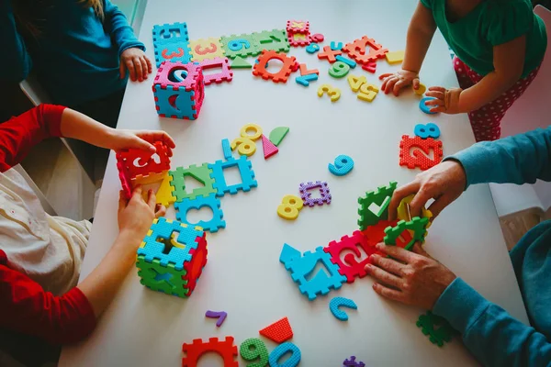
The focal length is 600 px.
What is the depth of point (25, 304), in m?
0.99
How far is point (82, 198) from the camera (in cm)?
190.2
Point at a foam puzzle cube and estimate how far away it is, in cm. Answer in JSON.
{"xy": [172, 257], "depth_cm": 99.4}
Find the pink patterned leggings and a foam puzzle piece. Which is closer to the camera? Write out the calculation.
Pink patterned leggings: at (493, 108), depth ≈ 143.6 cm
Foam puzzle piece: at (165, 235), depth ≈ 102.0 cm
Compare the depths: 102.0 < 143.6
Closer to the camera: foam puzzle piece
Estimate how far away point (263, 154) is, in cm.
124.2
